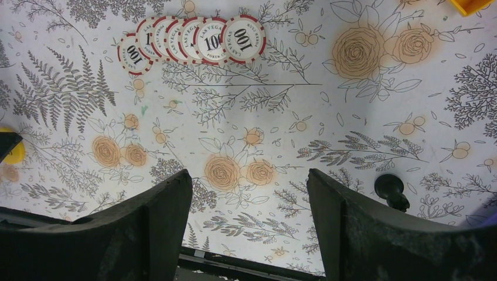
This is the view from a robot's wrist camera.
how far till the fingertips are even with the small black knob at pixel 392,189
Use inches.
1.1 inches
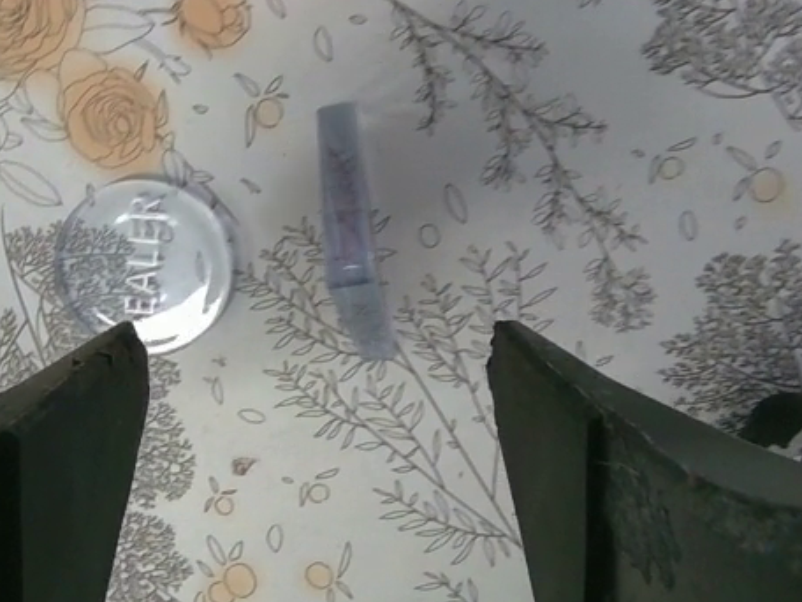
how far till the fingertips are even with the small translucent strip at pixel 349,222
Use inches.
2.1 inches
